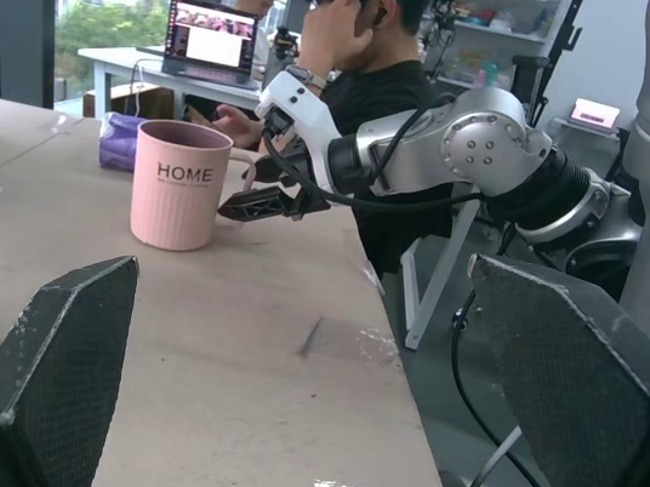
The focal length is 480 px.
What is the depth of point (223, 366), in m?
0.310
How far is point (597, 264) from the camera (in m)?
0.340
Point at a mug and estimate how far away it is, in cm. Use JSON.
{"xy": [182, 156], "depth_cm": 37.6}
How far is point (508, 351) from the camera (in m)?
0.089
